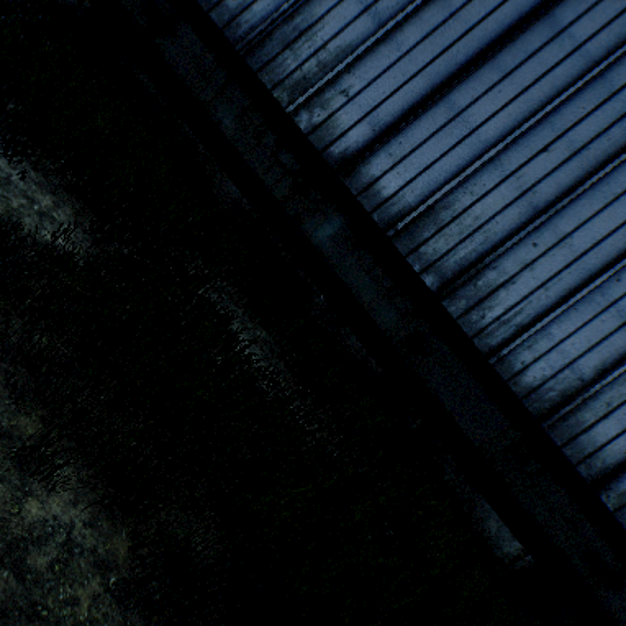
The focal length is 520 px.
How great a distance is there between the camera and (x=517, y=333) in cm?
978

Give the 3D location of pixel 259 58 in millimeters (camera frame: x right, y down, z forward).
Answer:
(-1016, -4691, 9550)

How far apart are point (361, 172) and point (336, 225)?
3.39ft

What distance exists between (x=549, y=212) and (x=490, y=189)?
1.06 meters

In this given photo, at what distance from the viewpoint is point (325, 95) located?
31.5ft

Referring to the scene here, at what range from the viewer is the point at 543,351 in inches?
386

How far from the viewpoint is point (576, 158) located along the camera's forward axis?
9688mm

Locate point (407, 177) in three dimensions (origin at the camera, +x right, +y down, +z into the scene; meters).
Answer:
(1.65, -2.44, 9.66)

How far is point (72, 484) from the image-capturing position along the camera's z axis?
331 cm

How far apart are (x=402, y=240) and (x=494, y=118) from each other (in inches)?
104

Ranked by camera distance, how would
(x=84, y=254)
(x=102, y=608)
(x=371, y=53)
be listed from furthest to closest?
(x=371, y=53) > (x=84, y=254) > (x=102, y=608)

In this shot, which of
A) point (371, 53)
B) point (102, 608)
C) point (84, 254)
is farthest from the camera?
point (371, 53)

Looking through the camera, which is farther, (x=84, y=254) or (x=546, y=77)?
(x=546, y=77)

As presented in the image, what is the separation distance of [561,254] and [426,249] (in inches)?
90.9

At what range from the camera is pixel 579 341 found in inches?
386

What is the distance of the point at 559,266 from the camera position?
32.0 feet

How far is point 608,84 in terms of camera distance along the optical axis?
9654 mm

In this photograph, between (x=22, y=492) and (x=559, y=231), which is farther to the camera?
(x=559, y=231)

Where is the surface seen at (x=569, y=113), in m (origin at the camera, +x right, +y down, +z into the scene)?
(4.42, -3.49, 9.67)

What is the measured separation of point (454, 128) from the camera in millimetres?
9649

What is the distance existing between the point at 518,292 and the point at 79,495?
839 centimetres

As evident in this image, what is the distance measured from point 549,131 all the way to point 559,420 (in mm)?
5090
